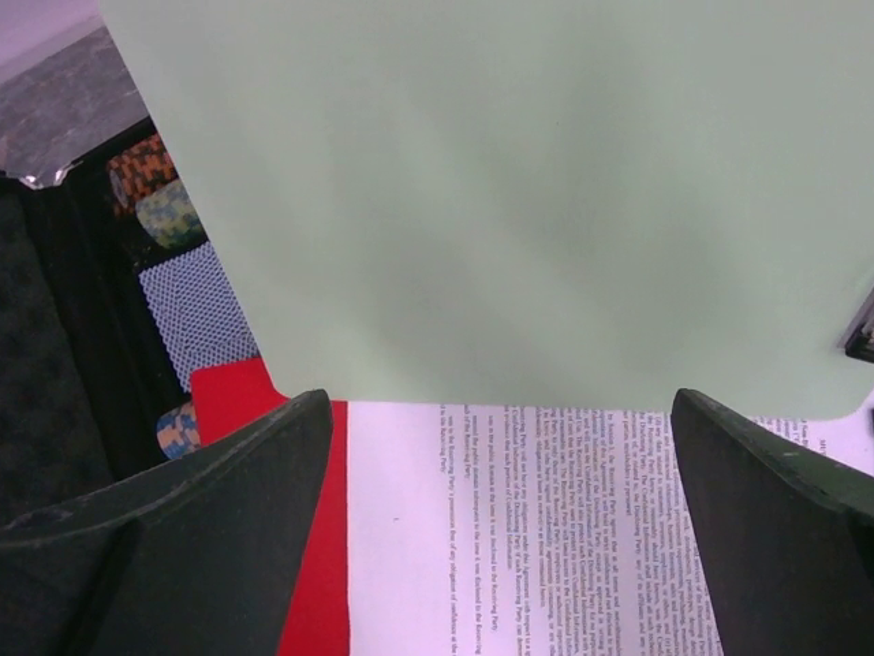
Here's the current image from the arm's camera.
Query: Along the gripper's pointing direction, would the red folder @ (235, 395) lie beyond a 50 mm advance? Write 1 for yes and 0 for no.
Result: 1
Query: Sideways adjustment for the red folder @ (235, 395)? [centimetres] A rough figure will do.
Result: 15 cm to the left
